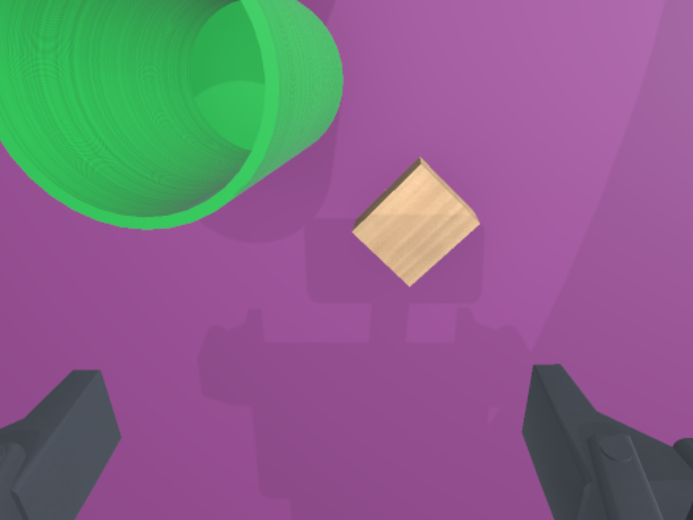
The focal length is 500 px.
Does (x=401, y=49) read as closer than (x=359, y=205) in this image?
Yes

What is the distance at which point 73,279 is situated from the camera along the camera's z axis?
10.16 inches

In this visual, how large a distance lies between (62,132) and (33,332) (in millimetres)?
179

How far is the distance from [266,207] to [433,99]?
0.291 ft

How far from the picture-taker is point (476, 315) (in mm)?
240

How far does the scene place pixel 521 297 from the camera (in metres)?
0.234

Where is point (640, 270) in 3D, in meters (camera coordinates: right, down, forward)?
(0.135, 0.005, 0.223)

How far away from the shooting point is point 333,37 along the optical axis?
8.06 inches

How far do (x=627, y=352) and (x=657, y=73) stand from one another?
128mm

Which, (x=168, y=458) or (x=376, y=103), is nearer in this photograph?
(x=376, y=103)

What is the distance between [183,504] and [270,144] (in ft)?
0.866

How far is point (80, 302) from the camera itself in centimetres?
26.2

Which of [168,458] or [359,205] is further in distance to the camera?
[168,458]

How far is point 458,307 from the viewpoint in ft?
0.786

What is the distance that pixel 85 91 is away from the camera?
0.145 meters

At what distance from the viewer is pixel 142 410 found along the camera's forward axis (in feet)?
0.923

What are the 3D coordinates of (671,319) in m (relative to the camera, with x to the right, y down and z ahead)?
(0.153, 0.028, 0.229)
